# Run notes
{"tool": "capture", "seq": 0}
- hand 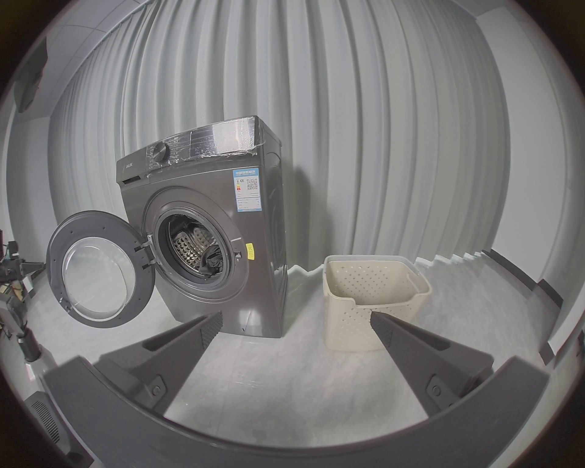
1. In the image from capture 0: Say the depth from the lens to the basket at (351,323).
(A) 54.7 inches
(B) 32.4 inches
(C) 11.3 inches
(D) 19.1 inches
(D) 19.1 inches
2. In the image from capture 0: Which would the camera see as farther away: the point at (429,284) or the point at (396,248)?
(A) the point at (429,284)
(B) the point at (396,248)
(B) the point at (396,248)
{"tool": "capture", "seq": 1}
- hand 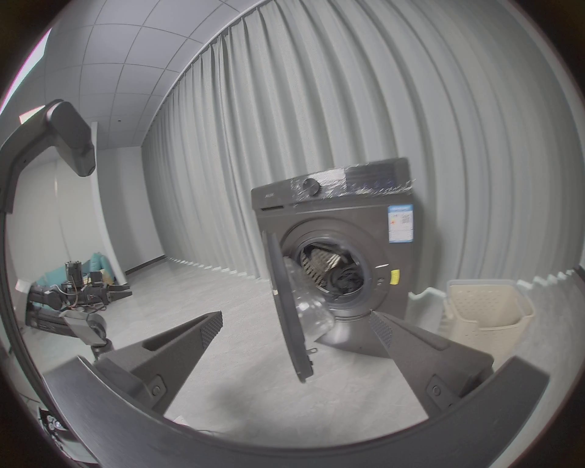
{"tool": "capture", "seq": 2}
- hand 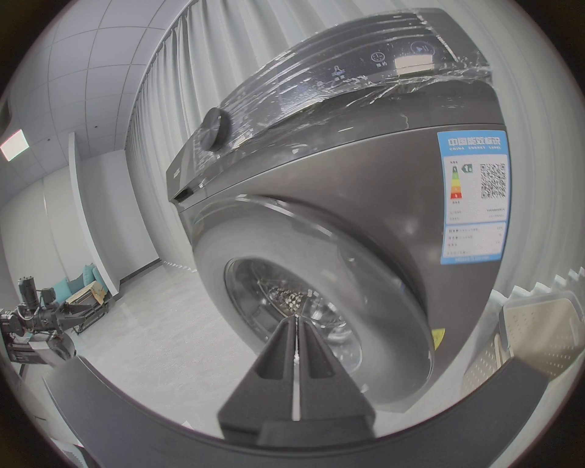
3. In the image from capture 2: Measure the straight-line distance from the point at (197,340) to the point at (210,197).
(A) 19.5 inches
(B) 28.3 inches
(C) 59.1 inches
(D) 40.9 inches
(D) 40.9 inches
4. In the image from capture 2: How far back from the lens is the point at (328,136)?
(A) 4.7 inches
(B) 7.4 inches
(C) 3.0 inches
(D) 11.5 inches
(A) 4.7 inches
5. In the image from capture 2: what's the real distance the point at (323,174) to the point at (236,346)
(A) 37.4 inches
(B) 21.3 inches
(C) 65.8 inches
(A) 37.4 inches
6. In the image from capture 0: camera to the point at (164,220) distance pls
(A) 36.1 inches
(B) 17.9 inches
(B) 17.9 inches
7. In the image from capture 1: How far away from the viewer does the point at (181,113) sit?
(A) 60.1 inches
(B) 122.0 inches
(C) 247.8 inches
(A) 60.1 inches
